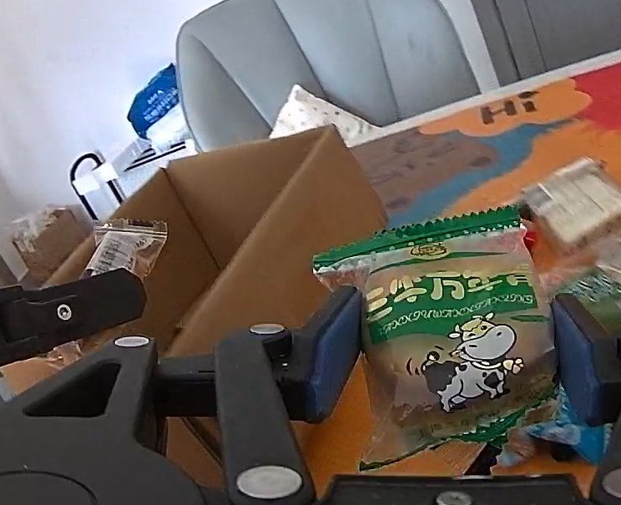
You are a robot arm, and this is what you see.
The actual distance between the cartoon cow at [467, 335] and the pale biscuit pack at [578, 200] is close to 23.7 centimetres.
A straight line from pixel [156, 37] to pixel [573, 249] would be 208.6 centimetres long.
Between pixel [23, 160] and the pale biscuit pack at [578, 200], the one closer to the camera is the pale biscuit pack at [578, 200].
